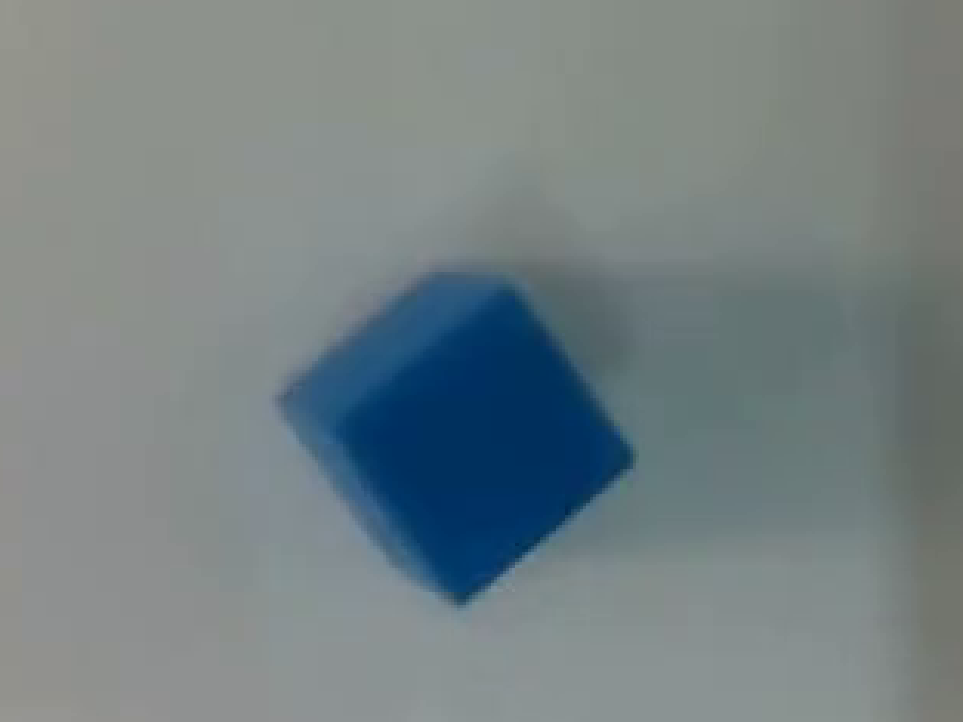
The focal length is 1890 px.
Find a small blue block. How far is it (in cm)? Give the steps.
Pixel: (452, 421)
Endpoints: (370, 318), (541, 537)
Span in the image = √((541 − 370)² + (537 − 318)²) = 278 px
Actual span ≈ 3.7 cm
Depth = focal length × actual span / span in the image = 1890 × 3.7 / 278 = 25.2 cm
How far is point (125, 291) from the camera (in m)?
0.242
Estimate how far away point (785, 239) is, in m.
0.276
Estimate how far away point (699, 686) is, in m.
0.279
